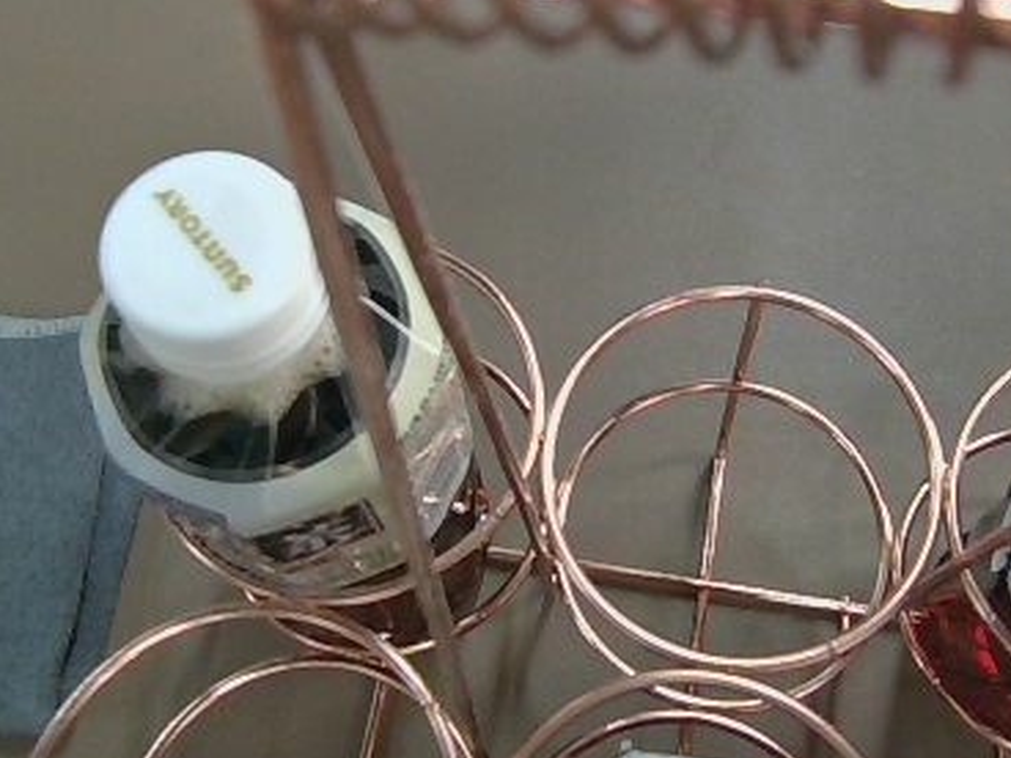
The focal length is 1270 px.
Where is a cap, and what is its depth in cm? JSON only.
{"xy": [210, 276], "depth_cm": 18.5}
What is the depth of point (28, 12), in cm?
45.8
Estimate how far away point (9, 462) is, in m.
0.380
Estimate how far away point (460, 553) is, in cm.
27.0
